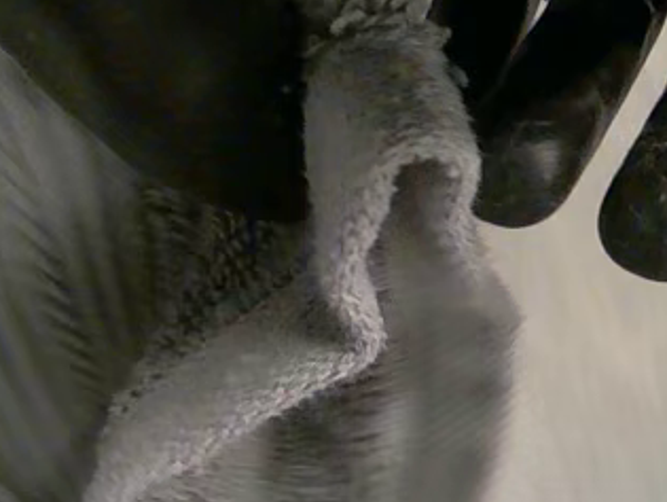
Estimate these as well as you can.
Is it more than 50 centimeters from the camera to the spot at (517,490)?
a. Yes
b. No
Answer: a. Yes
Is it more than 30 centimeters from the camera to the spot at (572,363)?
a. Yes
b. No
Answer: a. Yes
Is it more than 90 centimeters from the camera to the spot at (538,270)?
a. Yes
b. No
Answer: b. No
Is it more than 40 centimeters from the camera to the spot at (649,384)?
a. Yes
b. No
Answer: a. Yes
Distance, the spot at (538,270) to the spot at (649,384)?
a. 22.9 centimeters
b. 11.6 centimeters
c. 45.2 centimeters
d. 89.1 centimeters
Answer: b. 11.6 centimeters
